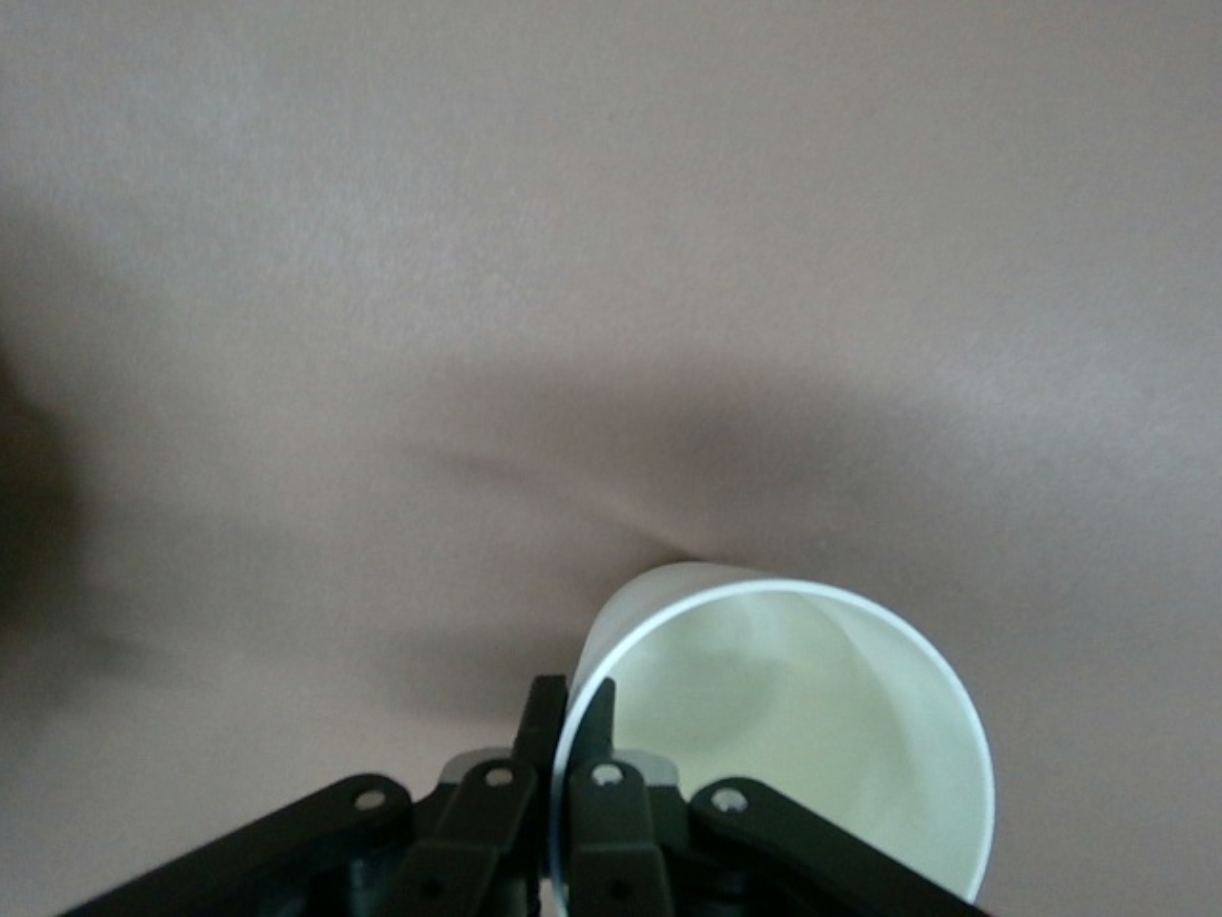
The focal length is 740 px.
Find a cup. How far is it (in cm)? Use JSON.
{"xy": [795, 686], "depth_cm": 19.6}
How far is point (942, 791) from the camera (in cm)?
14.3
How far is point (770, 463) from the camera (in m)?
0.209
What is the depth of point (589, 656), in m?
0.159
